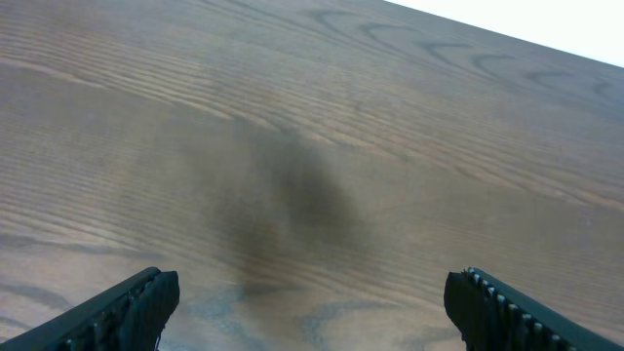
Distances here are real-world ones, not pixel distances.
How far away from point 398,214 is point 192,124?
27.3 centimetres

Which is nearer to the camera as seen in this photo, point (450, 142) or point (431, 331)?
point (431, 331)

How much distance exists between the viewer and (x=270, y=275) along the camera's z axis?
0.320 meters

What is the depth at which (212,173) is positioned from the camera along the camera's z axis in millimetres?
361

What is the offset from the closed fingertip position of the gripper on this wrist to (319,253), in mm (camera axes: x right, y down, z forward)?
(6, 50, 245)

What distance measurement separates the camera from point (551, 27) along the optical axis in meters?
0.583

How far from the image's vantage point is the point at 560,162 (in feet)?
1.539

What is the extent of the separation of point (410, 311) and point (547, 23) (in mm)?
590

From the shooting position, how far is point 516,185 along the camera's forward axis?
0.433m

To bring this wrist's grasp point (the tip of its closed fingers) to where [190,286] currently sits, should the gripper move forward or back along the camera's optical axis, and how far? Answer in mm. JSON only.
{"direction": "forward", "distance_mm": 206}

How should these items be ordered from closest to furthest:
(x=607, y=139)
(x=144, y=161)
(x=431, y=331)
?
(x=431, y=331) < (x=144, y=161) < (x=607, y=139)

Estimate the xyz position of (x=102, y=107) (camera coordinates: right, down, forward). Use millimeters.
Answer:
(-253, -82, 375)

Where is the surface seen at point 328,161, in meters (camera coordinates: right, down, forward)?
(0.017, -0.018, 0.396)

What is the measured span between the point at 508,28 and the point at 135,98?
653mm

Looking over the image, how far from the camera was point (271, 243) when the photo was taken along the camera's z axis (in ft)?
1.101

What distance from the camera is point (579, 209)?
17.07 inches

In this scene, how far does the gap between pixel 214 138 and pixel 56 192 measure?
169mm

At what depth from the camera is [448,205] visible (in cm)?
39.8

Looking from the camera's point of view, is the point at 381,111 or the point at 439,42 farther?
the point at 439,42

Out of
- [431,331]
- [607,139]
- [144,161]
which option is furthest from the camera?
[607,139]

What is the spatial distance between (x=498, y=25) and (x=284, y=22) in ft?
1.341

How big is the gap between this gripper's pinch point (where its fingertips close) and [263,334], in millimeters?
234

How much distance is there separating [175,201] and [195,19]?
29.7 centimetres

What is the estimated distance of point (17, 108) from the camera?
0.357 metres

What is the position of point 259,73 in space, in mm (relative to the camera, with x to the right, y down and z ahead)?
(-77, -144, 445)

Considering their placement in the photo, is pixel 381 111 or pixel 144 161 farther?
pixel 381 111

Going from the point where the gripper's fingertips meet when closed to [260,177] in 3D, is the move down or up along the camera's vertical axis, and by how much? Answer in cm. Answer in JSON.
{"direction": "up", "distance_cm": 3.1}
